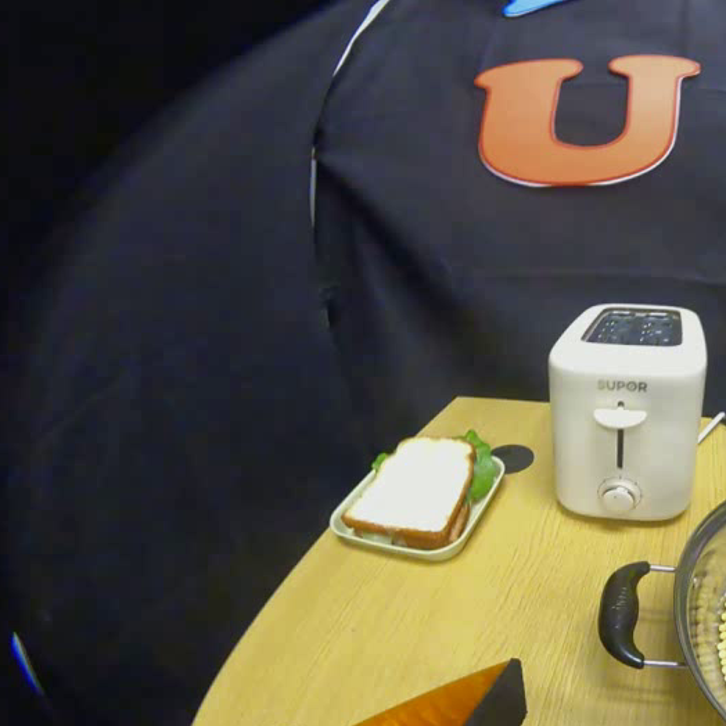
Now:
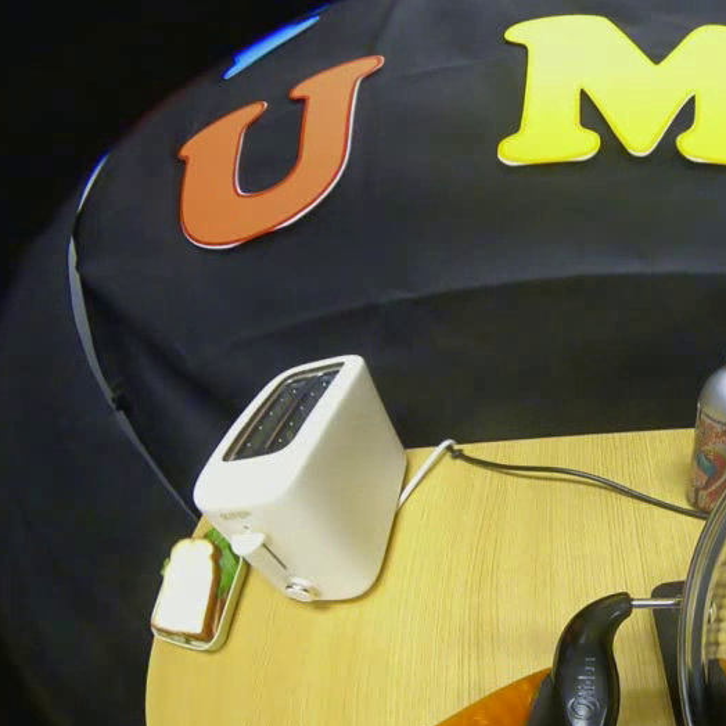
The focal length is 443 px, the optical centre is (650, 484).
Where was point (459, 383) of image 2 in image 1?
hidden
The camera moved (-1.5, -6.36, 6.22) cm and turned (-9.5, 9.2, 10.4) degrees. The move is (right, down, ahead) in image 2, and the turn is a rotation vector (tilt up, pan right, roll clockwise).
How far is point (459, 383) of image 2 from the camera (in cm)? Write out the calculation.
Match in image 1: hidden, so can't triangulate
Estimated depth ~ 51.9 cm
